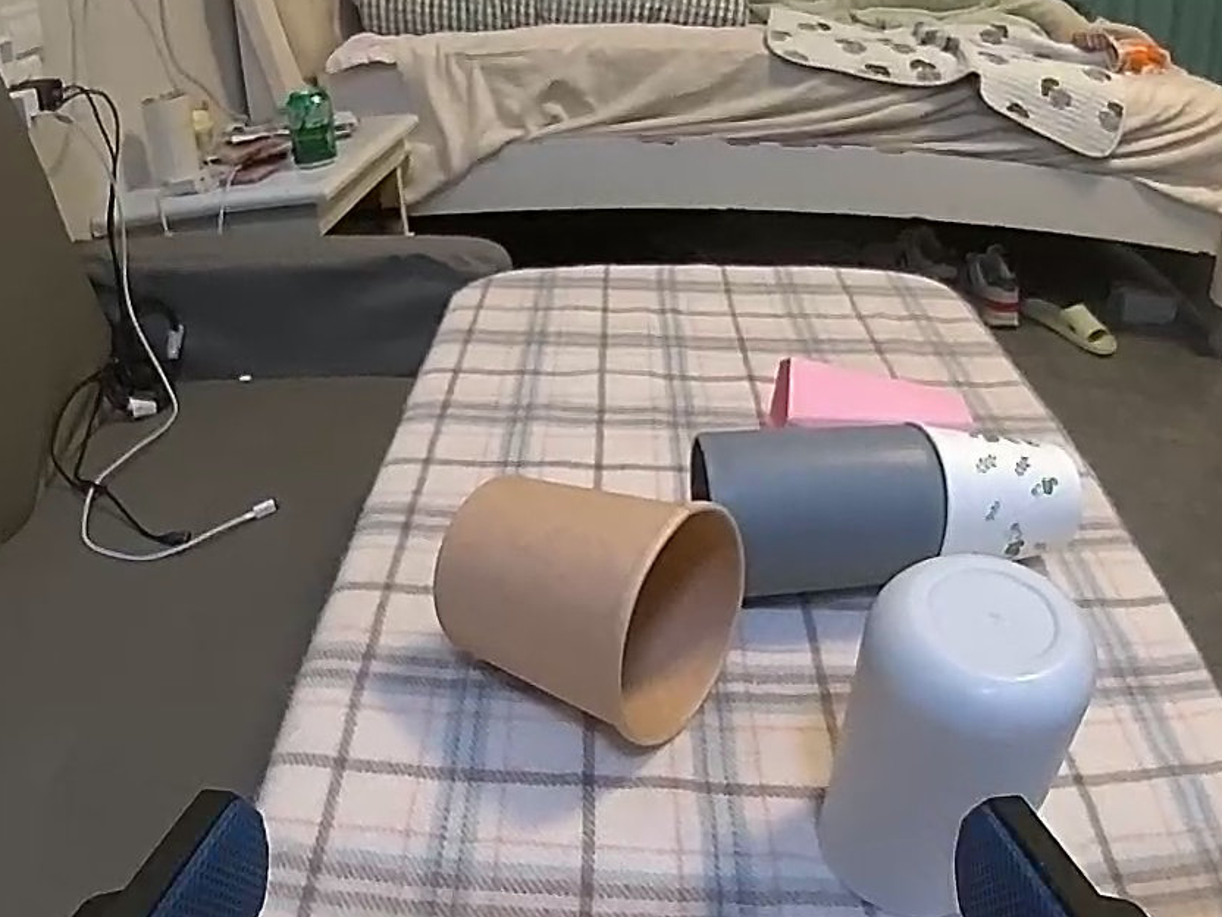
the brown paper cup physical width - 0.07 m.
object length the brown paper cup - 0.12 m.
the brown paper cup depth estimate - 0.29 m.
